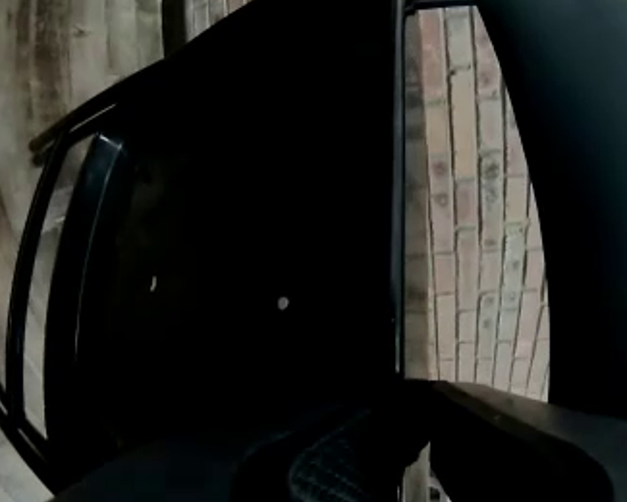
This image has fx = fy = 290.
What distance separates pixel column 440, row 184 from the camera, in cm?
approximately 57.7 cm
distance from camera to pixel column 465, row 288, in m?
approximately 0.649 m
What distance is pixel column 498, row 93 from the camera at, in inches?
approximately 18.0 in
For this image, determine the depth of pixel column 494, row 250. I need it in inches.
approximately 22.9 in
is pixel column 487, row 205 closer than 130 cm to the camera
yep
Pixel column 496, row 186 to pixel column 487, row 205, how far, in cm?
approximately 4.9 cm
